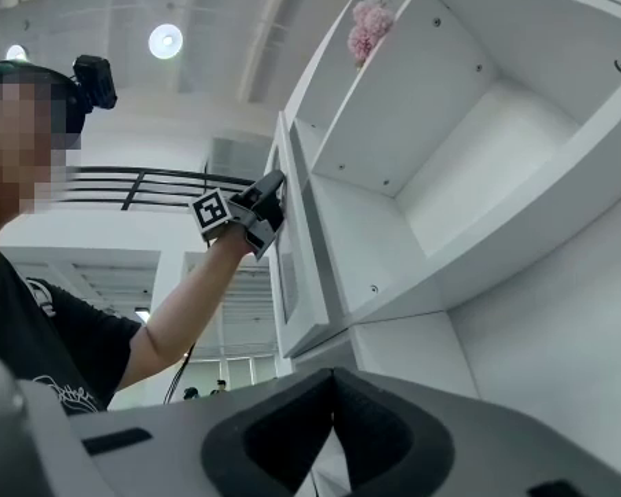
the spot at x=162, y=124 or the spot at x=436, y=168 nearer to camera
Looks like the spot at x=436, y=168.
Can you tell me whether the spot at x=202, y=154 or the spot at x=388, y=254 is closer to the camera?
the spot at x=388, y=254
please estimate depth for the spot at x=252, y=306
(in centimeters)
That's 327 cm.
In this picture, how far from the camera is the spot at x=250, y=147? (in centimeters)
356 cm or so.
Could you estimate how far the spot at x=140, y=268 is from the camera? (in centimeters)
I'd say 213 cm.
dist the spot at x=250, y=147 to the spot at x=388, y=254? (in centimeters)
Just about 389 cm.
